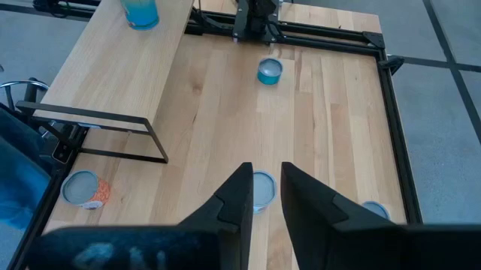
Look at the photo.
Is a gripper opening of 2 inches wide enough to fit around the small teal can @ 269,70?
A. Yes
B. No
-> B
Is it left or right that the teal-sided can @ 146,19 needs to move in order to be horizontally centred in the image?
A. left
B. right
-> B
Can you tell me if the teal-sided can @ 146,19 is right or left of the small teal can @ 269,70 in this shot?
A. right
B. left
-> B
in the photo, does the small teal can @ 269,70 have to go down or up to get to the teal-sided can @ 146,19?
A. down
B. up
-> B
